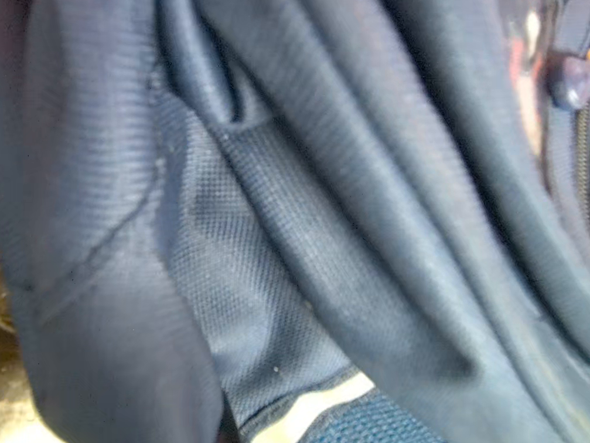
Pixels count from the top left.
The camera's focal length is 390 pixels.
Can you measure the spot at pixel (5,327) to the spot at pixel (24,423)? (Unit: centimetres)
2.6 cm
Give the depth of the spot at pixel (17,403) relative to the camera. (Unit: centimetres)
9.7 cm
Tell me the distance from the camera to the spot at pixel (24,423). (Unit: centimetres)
9.9 cm
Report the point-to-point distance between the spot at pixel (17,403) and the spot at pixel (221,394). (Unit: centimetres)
6.1 cm
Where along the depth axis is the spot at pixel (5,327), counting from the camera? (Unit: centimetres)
9.4 cm
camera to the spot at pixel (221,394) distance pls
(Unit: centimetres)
8.7 cm
